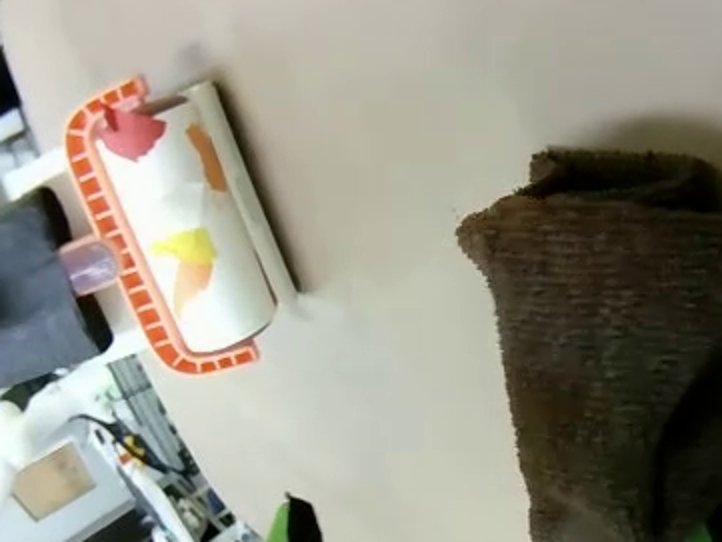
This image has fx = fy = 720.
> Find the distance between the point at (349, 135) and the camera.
approx. 0.252 m
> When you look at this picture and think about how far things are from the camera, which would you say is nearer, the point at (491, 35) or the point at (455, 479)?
the point at (491, 35)
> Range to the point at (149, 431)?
approx. 2.049 m
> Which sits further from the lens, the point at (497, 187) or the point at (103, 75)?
the point at (103, 75)
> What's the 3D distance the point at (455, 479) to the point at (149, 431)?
approx. 1.898 m
